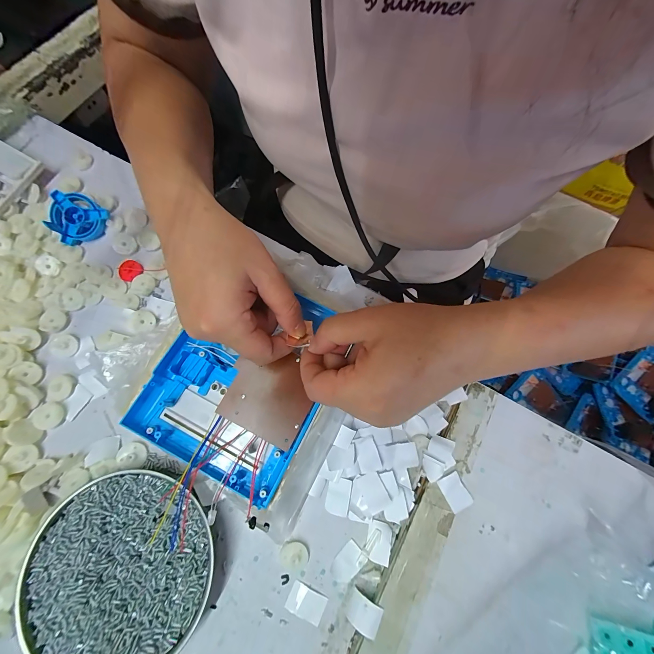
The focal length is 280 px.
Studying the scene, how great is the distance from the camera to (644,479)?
0.255m

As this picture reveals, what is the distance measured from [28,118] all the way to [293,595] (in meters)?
0.605

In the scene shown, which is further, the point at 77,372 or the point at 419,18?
the point at 77,372

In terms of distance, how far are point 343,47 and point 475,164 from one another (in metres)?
0.105

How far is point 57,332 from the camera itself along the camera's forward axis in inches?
10.99

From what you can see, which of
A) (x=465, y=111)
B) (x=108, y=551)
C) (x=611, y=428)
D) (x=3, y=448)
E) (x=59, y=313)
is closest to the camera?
(x=465, y=111)

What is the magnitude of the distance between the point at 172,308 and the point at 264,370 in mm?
132

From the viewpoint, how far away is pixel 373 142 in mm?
187

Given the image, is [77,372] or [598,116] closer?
[598,116]

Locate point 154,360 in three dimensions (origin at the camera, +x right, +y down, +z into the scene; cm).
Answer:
(-14.6, 2.8, 24.0)

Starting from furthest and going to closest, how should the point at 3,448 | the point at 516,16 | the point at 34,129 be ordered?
the point at 34,129 → the point at 3,448 → the point at 516,16

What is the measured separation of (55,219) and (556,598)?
57.9cm

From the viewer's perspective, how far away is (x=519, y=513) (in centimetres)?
24.0

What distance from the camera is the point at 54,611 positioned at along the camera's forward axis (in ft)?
0.666

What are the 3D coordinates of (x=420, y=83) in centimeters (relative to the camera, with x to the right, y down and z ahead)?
(5.3, -13.8, 16.0)

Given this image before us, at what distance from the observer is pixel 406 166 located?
191 mm

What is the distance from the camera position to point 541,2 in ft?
0.397

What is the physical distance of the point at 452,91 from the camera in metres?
0.155

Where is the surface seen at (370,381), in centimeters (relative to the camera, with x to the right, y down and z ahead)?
(2.5, 3.1, 16.0)

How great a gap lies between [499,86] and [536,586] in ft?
1.157

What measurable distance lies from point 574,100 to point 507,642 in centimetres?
35.8

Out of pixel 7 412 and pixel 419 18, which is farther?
pixel 7 412

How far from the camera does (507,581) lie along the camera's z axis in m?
0.230
